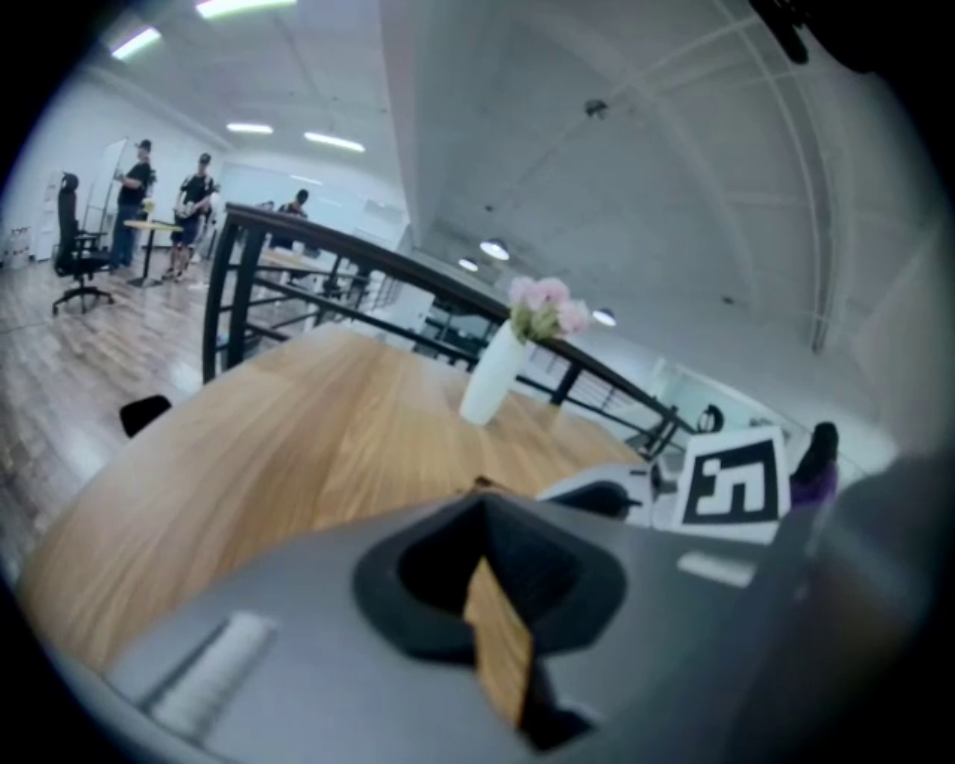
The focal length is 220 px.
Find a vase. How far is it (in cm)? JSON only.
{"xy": [502, 361], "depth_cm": 39.2}
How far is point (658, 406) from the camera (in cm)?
128.4
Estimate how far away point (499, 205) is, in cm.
359.1
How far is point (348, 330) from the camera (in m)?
0.576
